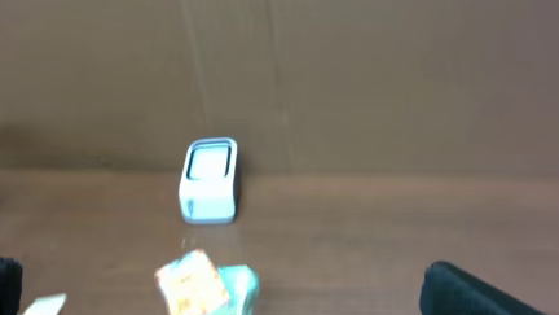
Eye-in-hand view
[INFO] front-most of pixel (127, 121), pixel (131, 291): Pixel (131, 291).
[INFO] distance camera to pixel (527, 231): 60.3 centimeters.
[INFO] pixel (461, 156) depth from viewpoint: 70.7 centimeters.
[INFO] farther item, pixel (555, 309) vs pixel (524, 60): Pixel (524, 60).
[INFO] camera-to-pixel (218, 62) distance: 70.6 centimeters.
[INFO] pixel (131, 291)–pixel (461, 156) distance: 54.2 centimeters.
[INFO] point-to-point distance pixel (524, 60)–pixel (127, 121): 67.4 centimeters.
[INFO] d(pixel (555, 309), pixel (527, 231)): 12.5 centimeters.
